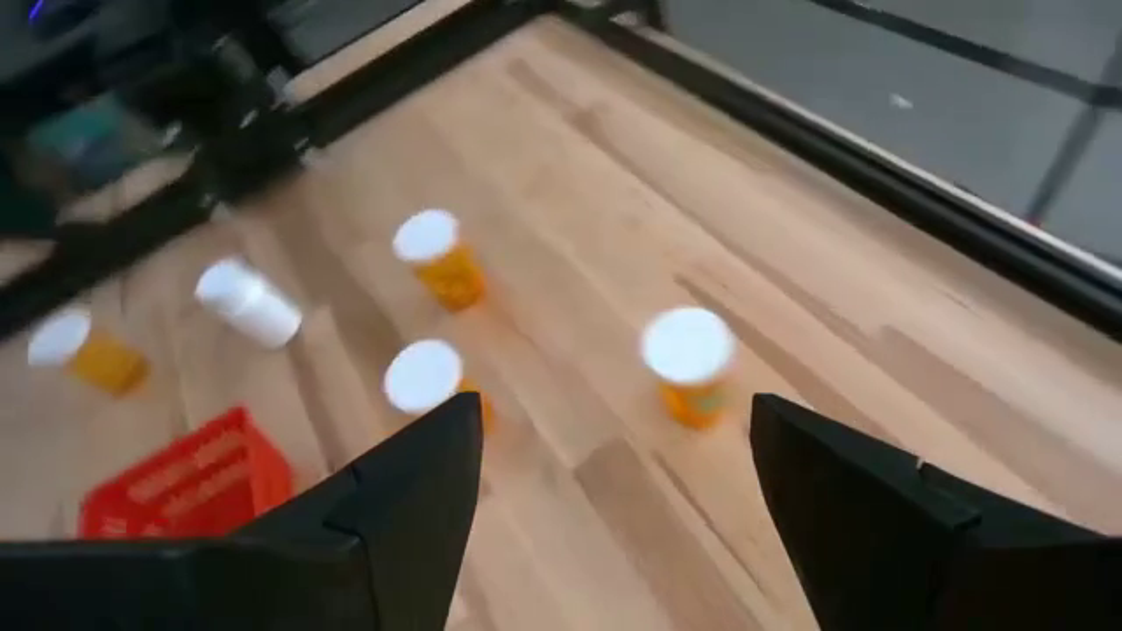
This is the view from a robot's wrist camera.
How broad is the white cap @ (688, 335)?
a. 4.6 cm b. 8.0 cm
a.
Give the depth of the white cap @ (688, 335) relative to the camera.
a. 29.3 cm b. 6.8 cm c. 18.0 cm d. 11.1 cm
a.
